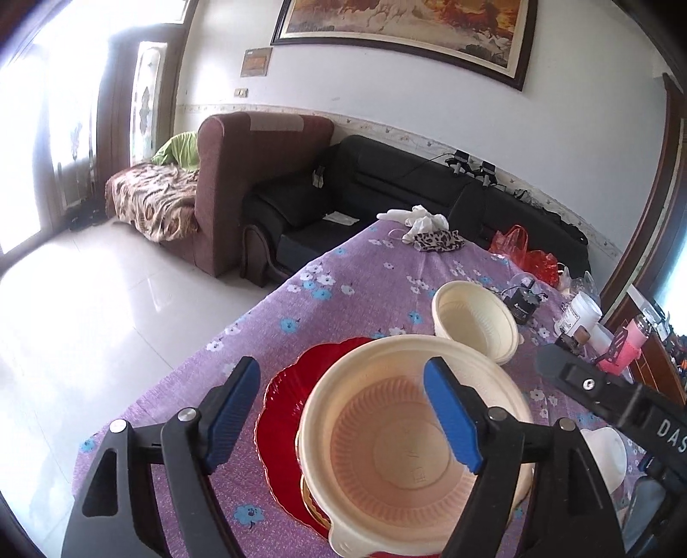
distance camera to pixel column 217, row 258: 52.7 inches
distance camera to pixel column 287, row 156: 53.4 inches
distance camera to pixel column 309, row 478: 4.1 inches
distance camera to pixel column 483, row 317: 14.8 inches
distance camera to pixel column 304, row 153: 57.9 inches
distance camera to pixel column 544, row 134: 42.1 inches
